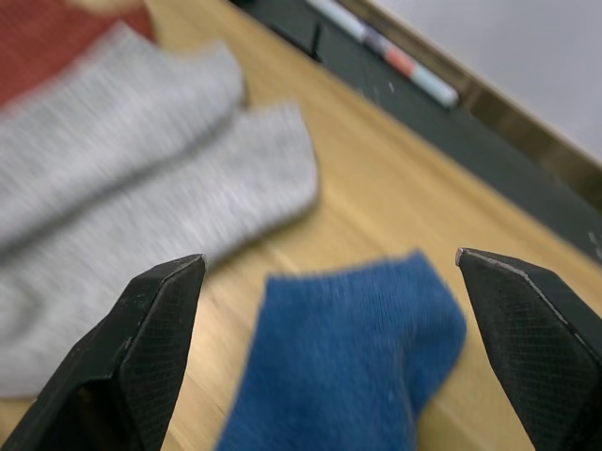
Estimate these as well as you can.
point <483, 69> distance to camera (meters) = 0.900
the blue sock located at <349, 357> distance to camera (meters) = 0.153
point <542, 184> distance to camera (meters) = 0.894
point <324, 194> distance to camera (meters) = 0.193
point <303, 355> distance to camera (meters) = 0.150
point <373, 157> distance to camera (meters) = 0.203
